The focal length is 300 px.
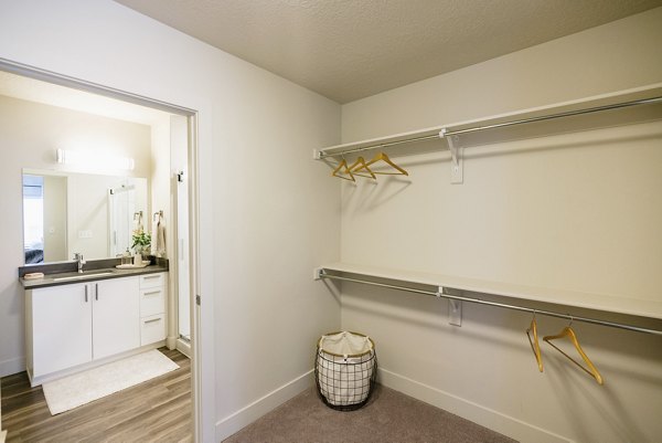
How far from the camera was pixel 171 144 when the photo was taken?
310 centimetres

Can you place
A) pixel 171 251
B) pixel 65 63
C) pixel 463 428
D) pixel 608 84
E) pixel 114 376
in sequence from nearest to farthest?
pixel 65 63 < pixel 608 84 < pixel 463 428 < pixel 114 376 < pixel 171 251

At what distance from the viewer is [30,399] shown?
7.46 ft

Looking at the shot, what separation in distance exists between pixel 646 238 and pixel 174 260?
11.9 feet

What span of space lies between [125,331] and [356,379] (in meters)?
2.37

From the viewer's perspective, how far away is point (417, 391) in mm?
2201

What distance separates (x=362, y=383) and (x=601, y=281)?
1541mm

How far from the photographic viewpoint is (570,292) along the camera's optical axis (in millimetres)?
1612

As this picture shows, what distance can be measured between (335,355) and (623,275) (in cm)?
168

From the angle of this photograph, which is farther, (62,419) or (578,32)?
(62,419)

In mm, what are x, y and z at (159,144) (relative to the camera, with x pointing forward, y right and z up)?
(3391, -1972, 888)

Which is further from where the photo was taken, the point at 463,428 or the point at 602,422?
the point at 463,428

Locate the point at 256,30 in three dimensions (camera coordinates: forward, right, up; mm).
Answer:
(1585, -400, 1025)

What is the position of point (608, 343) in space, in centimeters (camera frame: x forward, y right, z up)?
(154, 145, -64)

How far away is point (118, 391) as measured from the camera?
2.38 metres

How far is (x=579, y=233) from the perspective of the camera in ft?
5.31

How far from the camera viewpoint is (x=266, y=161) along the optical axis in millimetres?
2062

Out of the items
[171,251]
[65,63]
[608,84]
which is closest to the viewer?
[65,63]

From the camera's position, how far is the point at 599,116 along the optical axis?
1548 mm

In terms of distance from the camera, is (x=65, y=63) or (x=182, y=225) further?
(x=182, y=225)

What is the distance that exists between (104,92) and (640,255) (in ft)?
8.90

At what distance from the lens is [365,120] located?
251 cm

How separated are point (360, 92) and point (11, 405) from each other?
3.55m
